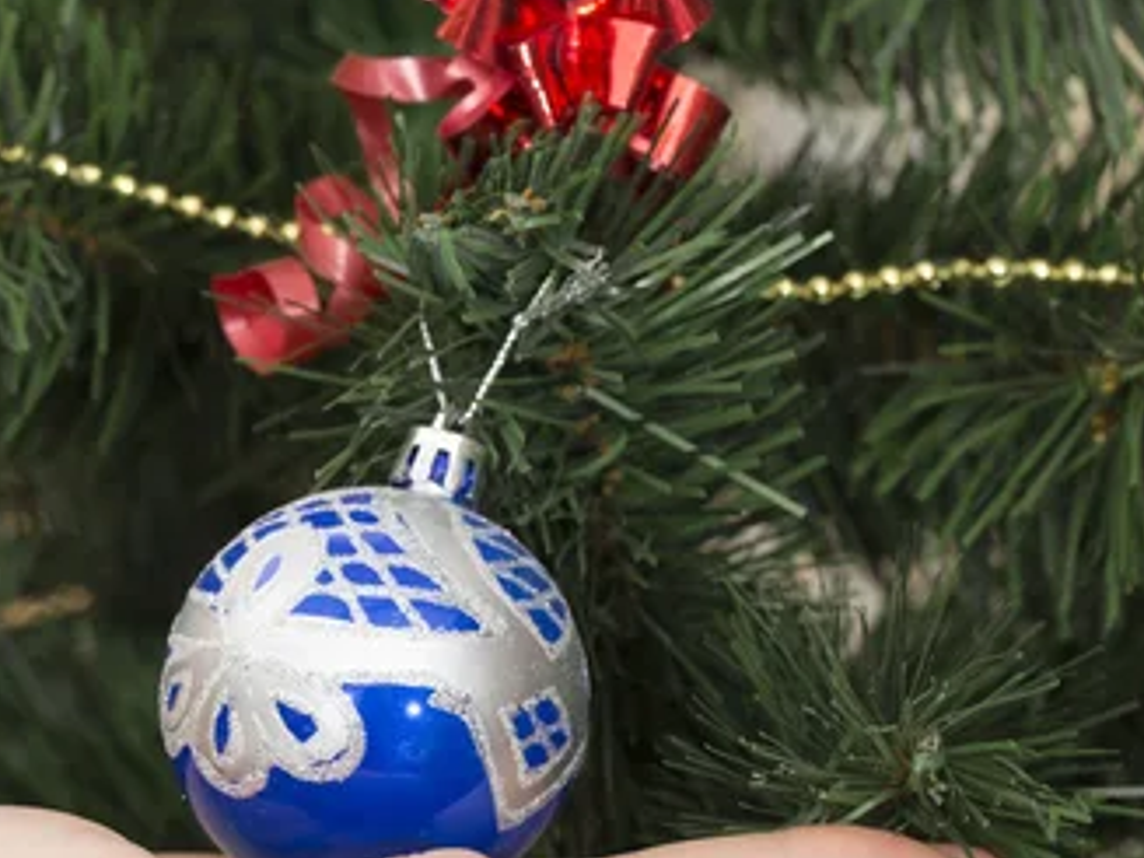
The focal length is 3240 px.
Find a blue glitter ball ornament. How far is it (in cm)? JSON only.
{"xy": [376, 681], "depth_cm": 43.8}
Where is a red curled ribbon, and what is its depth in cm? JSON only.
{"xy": [495, 96], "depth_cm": 48.9}
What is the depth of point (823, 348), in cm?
56.4
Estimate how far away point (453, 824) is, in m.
0.442
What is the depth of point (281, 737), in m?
0.441
